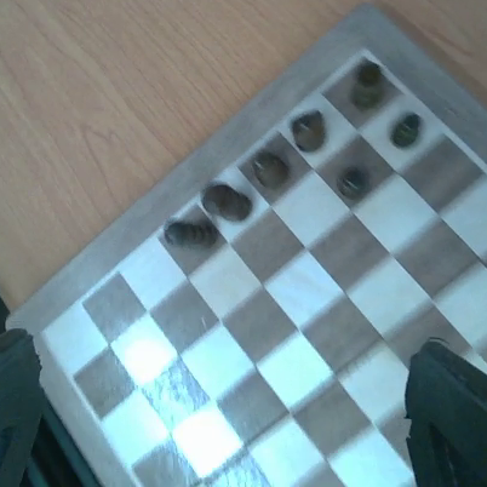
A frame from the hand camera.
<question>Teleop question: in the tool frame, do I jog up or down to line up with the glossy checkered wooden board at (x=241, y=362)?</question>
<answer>down</answer>
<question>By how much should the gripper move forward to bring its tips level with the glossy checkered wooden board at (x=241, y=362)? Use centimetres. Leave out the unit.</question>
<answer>11.8</answer>
